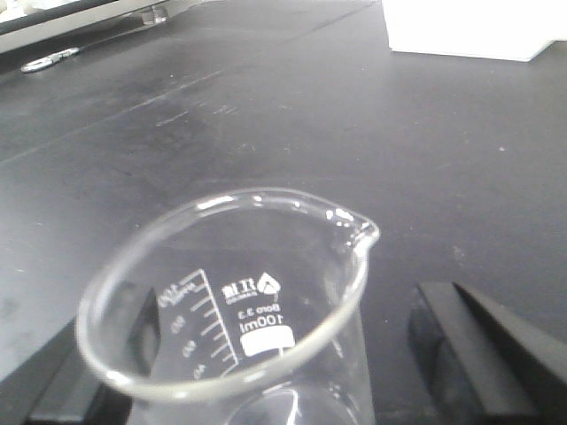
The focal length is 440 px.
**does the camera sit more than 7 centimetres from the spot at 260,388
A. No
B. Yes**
B

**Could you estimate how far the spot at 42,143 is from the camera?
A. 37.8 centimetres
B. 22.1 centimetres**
A

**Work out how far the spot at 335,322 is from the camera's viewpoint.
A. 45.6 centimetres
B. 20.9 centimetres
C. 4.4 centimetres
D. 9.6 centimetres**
D

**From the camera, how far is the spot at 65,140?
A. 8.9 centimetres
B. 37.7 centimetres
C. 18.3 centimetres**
B

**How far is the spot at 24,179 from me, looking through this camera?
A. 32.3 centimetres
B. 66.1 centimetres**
A

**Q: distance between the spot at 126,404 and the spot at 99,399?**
1.5 centimetres

